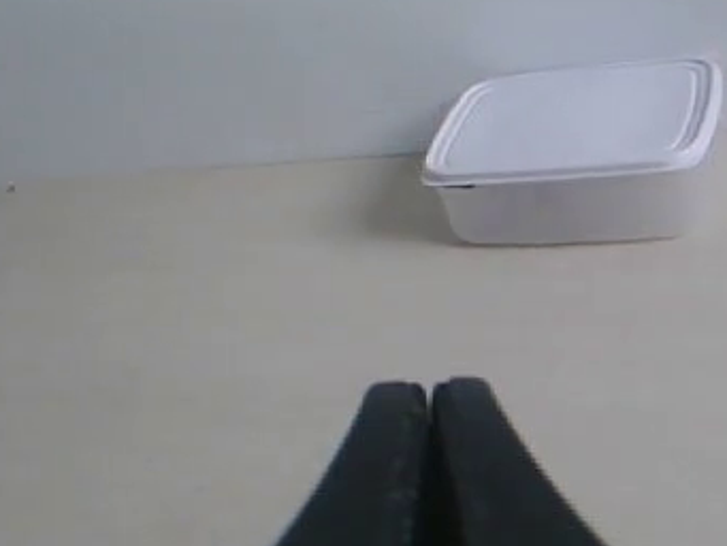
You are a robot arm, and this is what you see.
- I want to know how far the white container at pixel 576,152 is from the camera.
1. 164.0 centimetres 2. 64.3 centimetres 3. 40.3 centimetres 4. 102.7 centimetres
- 2.
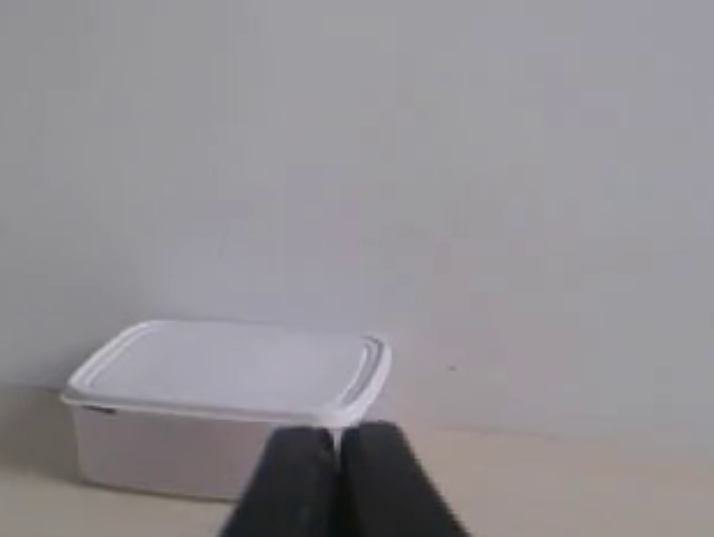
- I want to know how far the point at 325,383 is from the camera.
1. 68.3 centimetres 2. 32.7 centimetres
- 1.
